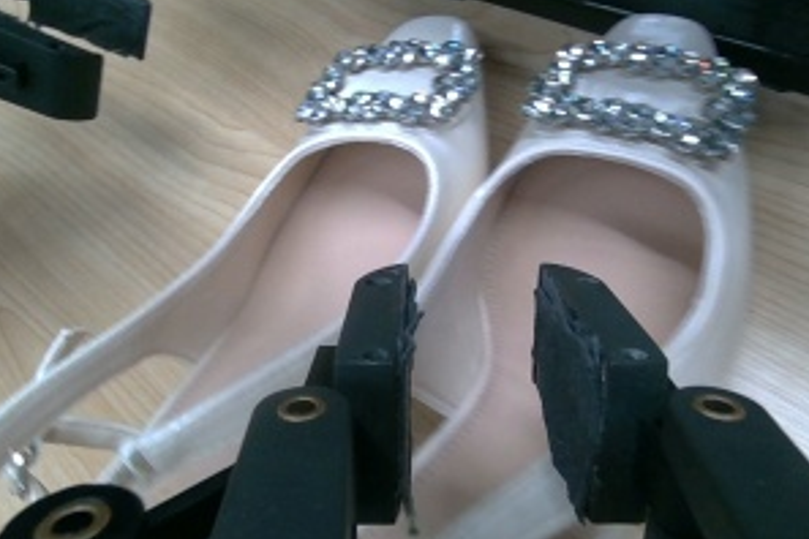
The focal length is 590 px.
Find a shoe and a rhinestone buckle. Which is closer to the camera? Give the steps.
Shoe: at (614, 194), depth: about 17.7 cm
Rhinestone buckle: at (706, 137), depth: about 14.5 cm
Comparison: 14.5 < 17.7
Closer: rhinestone buckle
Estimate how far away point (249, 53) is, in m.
0.28
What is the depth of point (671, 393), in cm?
7.3
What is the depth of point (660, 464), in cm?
7.3
